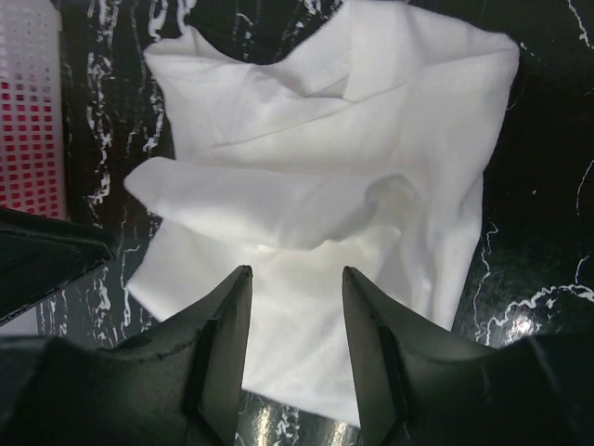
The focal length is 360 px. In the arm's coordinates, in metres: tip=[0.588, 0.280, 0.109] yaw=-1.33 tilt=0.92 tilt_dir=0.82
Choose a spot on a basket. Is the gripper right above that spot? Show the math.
Basket: pixel (28, 93)
Going straight down, the gripper lands at: (348, 255)
Error right in the image: about -0.383 m
Error up in the image: about 0.129 m
Image right, in the arm's axes = (cos(yaw), sin(yaw)) = (cos(-1.33), sin(-1.33)) = (0.238, -0.971)
Image up, in the arm's axes = (-sin(yaw), cos(yaw)) = (0.971, 0.238)
Move = error right * image right + error up * image up = -0.383 * (0.238, -0.971) + 0.129 * (0.971, 0.238) = (0.034, 0.403) m
New position = tip + move = (0.588, 0.280) + (0.034, 0.403) = (0.622, 0.683) m
Length of the move = sqrt(0.034^2 + 0.403^2) = 0.404 m
Lined up (within 0.02 m)? 0.404 >= 0.02, so no
